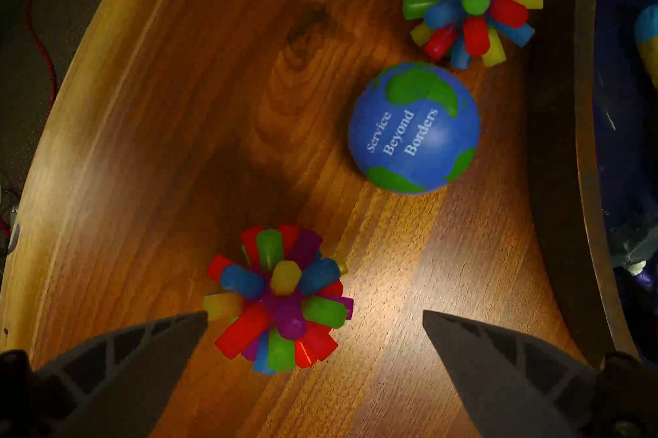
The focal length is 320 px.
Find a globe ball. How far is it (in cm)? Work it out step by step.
Position in the image: (414, 129)
Opposite edges: (401, 193), (427, 64)
Apparent size = √((427 − 401)² + (193 − 64)²) = 132 px
Real size ≈ 5.9 cm
Distance = focal length × real size ÷ apparent size = 320 × 5.9 ÷ 132 = 14.3 cm
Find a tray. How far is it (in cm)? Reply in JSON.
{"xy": [583, 197], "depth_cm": 15.2}
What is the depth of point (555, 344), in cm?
20.3
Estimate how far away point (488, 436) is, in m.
0.07
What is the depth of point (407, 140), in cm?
13.4
